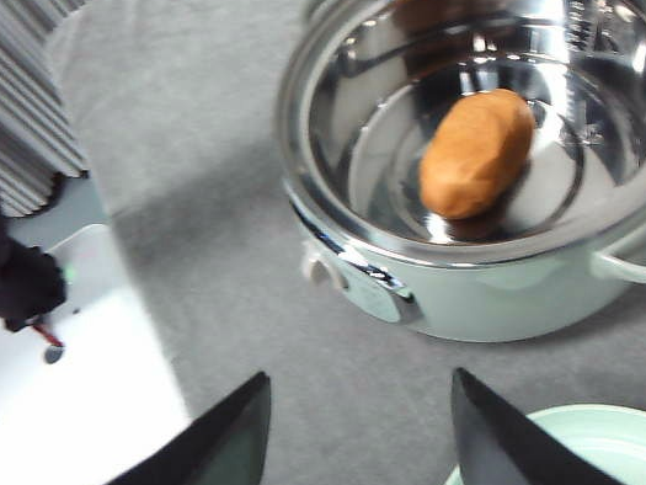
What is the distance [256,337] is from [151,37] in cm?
39.1

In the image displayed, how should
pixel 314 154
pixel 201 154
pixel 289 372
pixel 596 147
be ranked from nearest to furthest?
1. pixel 314 154
2. pixel 596 147
3. pixel 289 372
4. pixel 201 154

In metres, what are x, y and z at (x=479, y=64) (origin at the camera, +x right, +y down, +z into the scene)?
(0.115, -0.131, 0.409)

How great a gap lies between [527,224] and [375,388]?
154 mm

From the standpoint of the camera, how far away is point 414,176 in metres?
0.41

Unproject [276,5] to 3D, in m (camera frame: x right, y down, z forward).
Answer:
(-0.049, -0.251, 0.604)

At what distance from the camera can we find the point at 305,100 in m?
0.36

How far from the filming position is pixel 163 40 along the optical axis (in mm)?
633

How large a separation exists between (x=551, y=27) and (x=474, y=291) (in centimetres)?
19.7

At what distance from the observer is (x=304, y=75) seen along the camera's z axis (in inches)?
14.36

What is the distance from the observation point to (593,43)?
34.4 cm

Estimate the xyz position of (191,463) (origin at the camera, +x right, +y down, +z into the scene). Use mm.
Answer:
(-20, 33, 85)

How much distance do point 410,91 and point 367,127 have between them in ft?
0.14

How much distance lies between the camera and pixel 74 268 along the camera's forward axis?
0.52m

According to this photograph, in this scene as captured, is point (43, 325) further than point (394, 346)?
Yes

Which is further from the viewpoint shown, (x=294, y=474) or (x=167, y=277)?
(x=167, y=277)

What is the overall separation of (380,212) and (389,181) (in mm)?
28

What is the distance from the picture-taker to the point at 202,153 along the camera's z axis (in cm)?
53.9

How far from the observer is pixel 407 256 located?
0.28 metres

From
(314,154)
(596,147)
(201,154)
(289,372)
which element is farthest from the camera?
(201,154)

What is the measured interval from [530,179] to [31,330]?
0.43 metres

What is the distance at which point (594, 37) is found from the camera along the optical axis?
13.40 inches

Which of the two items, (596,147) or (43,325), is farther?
(43,325)
